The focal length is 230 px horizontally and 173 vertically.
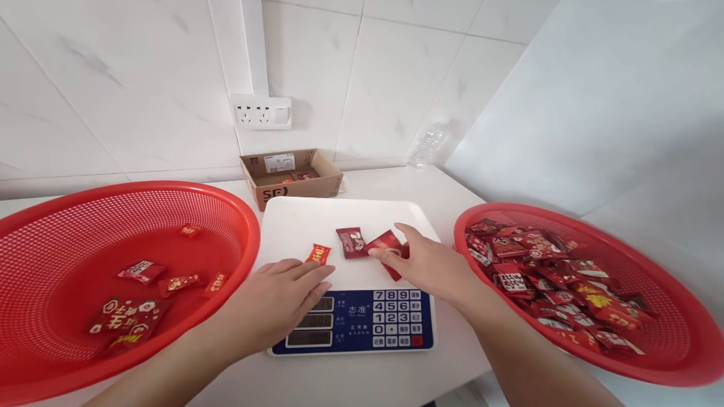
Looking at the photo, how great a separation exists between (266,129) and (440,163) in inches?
25.58

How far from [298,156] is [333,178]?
6.27 inches

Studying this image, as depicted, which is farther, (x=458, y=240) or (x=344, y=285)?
(x=458, y=240)

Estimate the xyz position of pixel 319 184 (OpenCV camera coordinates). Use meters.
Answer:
(-0.100, -0.058, 0.519)

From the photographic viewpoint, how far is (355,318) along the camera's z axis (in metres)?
0.329

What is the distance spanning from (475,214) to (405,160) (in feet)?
1.315

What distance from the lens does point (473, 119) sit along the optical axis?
75.1cm

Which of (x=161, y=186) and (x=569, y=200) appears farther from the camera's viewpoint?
(x=569, y=200)

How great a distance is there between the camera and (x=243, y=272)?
0.924 ft

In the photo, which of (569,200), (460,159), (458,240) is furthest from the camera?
(460,159)

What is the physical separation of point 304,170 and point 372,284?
0.450m

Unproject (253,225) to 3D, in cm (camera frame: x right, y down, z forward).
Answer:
(-16.9, 4.6, 33.9)

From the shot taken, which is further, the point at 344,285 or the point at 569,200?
the point at 569,200

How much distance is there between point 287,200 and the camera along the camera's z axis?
0.427m

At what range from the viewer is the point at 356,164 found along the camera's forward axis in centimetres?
74.2

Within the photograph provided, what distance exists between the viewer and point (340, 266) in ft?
1.123

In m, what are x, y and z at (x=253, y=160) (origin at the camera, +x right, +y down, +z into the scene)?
(-0.273, -0.143, 0.538)

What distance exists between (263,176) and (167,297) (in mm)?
407

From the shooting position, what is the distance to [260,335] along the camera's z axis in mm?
200

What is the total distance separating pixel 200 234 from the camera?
1.361 feet

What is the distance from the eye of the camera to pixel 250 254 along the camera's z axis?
0.983 feet

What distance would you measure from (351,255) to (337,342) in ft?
0.486

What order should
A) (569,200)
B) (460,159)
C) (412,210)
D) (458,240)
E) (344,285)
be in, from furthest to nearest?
1. (460,159)
2. (569,200)
3. (412,210)
4. (458,240)
5. (344,285)
